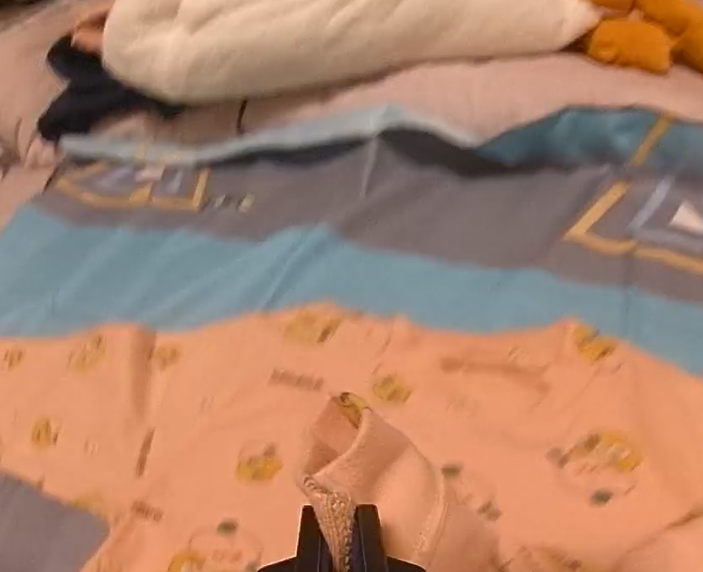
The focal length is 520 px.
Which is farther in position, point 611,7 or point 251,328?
point 611,7

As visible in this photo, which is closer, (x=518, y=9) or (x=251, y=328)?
(x=251, y=328)

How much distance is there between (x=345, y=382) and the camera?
0.285m

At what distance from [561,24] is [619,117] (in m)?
0.197

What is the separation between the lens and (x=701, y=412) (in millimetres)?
227

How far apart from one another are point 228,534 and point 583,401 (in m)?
0.196

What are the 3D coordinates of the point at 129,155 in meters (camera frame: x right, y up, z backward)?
(-0.278, 0.176, -0.614)

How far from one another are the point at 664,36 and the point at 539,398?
514 mm

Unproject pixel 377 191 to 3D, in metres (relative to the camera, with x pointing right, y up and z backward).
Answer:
(0.022, 0.081, -0.437)

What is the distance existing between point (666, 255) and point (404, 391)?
23.6 cm

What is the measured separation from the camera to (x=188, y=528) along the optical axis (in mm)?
235

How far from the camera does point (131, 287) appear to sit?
1.363ft

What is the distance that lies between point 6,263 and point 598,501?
1.887 feet

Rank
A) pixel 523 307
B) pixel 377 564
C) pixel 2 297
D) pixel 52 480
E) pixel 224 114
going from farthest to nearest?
pixel 224 114 → pixel 2 297 → pixel 523 307 → pixel 52 480 → pixel 377 564

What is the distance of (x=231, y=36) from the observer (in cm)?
46.7

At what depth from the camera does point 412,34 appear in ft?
1.562

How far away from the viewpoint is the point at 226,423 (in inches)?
11.10

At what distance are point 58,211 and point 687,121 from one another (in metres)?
0.644

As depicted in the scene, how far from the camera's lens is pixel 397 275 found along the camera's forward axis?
366mm

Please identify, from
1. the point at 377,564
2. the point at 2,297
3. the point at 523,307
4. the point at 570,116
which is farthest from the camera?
the point at 2,297

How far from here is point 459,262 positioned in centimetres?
36.8

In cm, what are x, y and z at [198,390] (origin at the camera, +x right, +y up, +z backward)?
(-9.3, -6.2, -30.5)

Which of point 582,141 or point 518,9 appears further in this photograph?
point 518,9
